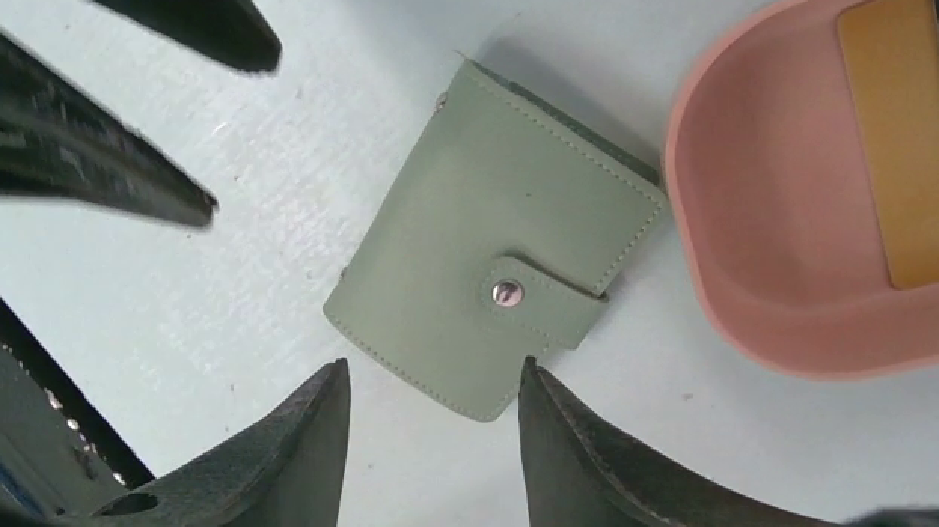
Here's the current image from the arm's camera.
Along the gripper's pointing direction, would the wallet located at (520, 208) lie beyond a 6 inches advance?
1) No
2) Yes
1
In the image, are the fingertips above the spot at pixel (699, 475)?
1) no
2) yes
2
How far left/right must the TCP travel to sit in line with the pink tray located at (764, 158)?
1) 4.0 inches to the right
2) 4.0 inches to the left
1
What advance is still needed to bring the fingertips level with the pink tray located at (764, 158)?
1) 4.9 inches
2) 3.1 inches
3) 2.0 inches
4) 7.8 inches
2
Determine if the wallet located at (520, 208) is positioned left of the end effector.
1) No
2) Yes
1
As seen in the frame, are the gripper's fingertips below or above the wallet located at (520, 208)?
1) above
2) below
2
